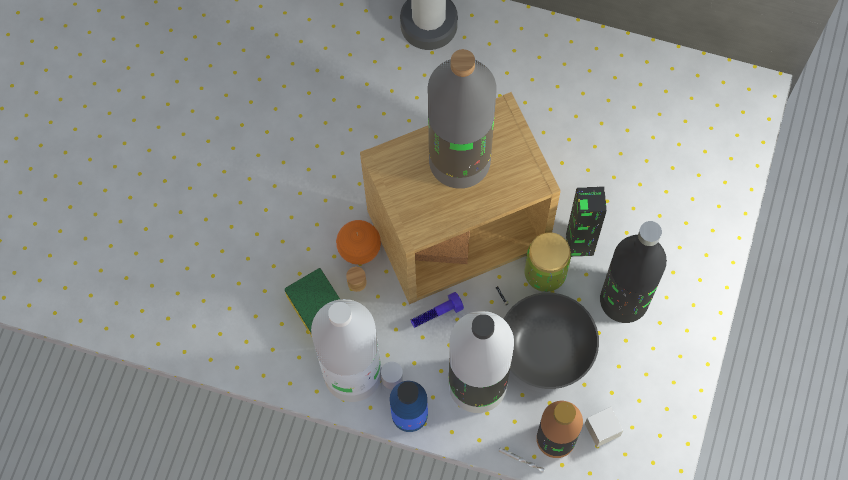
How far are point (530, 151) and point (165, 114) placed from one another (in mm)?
641

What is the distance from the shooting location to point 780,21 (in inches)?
89.05

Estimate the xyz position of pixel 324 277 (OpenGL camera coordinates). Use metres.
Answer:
(-0.152, -0.057, -2.250)

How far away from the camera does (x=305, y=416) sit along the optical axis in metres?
2.218

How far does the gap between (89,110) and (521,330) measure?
2.580ft

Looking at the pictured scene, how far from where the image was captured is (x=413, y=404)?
82.56 inches

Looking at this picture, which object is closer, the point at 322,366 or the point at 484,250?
the point at 322,366

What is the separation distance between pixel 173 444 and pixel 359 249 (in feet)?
2.609

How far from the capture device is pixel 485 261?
2281 millimetres

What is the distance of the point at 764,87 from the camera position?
7.847ft

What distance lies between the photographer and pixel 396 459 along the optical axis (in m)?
2.814

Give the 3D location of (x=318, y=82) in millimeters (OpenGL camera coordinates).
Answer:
(-172, 257, -2403)

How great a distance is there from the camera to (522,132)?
2114mm

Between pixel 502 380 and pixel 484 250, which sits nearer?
pixel 502 380

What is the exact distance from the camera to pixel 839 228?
296.5cm

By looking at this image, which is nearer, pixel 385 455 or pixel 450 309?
pixel 450 309

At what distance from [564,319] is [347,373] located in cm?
37.8

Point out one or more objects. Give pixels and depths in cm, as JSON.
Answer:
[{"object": "cylinder", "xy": [391, 374], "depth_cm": 219.2}, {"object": "bowl", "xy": [551, 340], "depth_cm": 224.5}]
